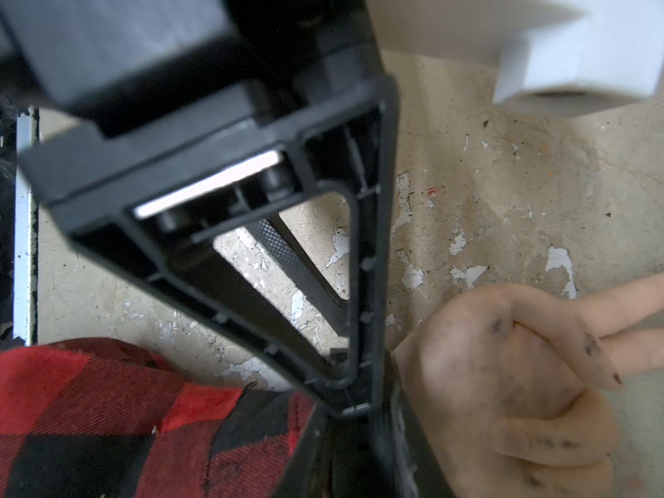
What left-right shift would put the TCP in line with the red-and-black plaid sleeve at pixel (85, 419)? 10.0 centimetres left
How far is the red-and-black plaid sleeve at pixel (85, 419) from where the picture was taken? 10.1 centimetres
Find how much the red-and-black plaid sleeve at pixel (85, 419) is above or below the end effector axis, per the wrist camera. 0.9 centimetres down
